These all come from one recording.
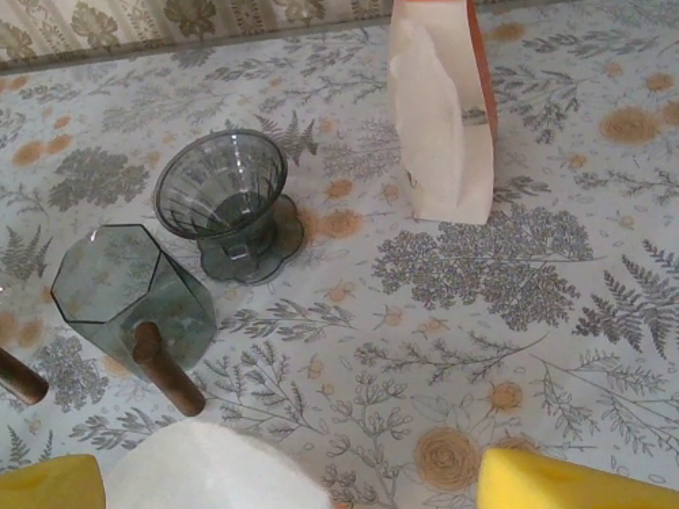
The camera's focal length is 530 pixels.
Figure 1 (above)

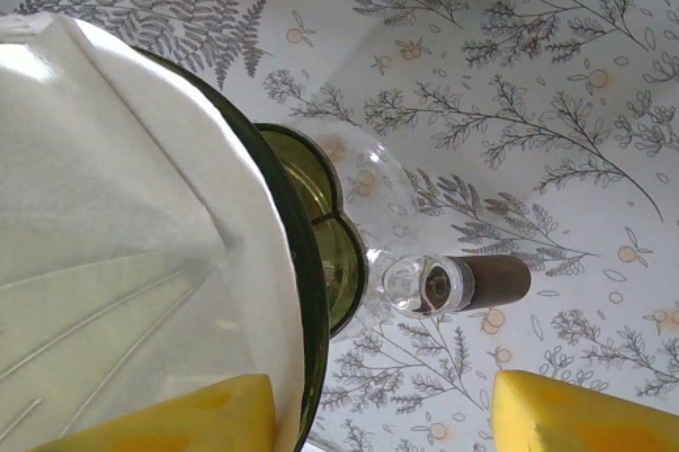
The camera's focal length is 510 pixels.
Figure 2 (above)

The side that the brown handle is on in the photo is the right.
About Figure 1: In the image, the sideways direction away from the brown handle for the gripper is right.
